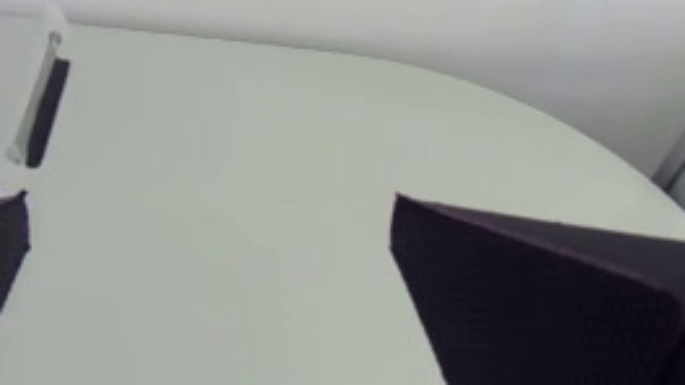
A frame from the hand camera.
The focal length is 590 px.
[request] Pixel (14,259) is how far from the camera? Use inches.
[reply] 3.5in
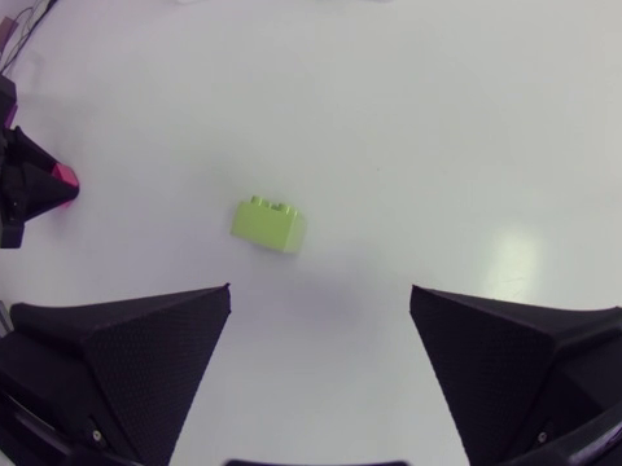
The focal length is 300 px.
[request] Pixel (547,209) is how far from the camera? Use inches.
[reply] 5.7in
